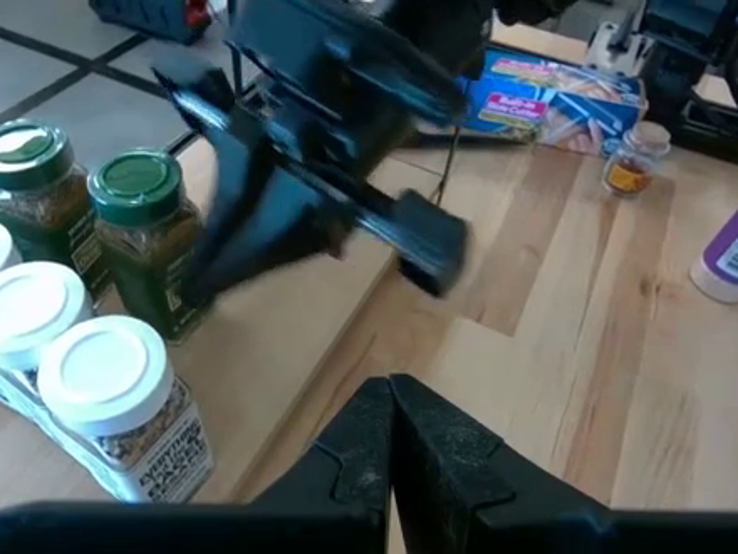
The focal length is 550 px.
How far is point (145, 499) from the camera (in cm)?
22.7
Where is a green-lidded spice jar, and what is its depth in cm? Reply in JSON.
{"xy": [148, 224], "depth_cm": 25.7}
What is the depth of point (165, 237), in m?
0.263
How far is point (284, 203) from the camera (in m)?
0.238
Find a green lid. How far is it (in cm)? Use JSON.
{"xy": [24, 158], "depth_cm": 26.4}
